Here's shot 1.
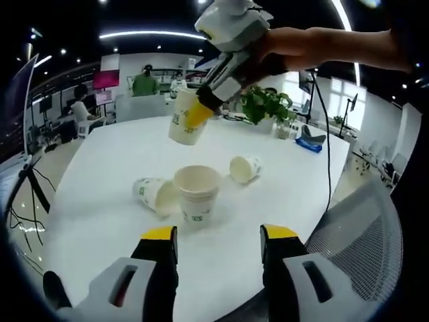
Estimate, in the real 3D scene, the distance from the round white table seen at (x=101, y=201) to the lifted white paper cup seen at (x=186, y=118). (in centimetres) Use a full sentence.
The Euclidean distance from the round white table seen at (x=101, y=201) to the lifted white paper cup seen at (x=186, y=118) measures 29.4cm.

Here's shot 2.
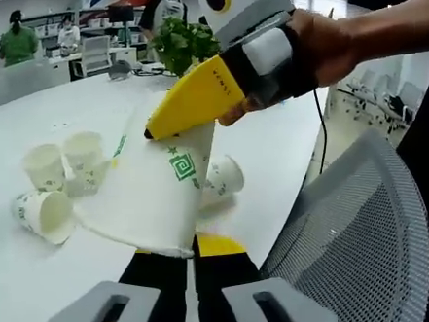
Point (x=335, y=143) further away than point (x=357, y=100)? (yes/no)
No

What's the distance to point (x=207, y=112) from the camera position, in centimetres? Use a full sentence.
The depth of point (x=207, y=112) is 9.7cm.

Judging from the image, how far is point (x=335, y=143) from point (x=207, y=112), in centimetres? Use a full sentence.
The Euclidean distance from point (x=335, y=143) to point (x=207, y=112) measures 273.9cm.

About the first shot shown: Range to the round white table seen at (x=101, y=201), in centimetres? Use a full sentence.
The round white table seen at (x=101, y=201) is at a depth of 24.8cm.

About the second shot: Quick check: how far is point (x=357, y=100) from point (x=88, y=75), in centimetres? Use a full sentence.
Point (x=88, y=75) lies at a distance from point (x=357, y=100) of about 526.0cm.

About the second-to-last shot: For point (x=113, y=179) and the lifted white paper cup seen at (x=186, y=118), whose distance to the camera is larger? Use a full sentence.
Comparing point (x=113, y=179) with the lifted white paper cup seen at (x=186, y=118), the object at greater depth is point (x=113, y=179).

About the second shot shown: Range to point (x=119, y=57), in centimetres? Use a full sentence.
The distance between the lens and point (x=119, y=57) is 262.9cm.

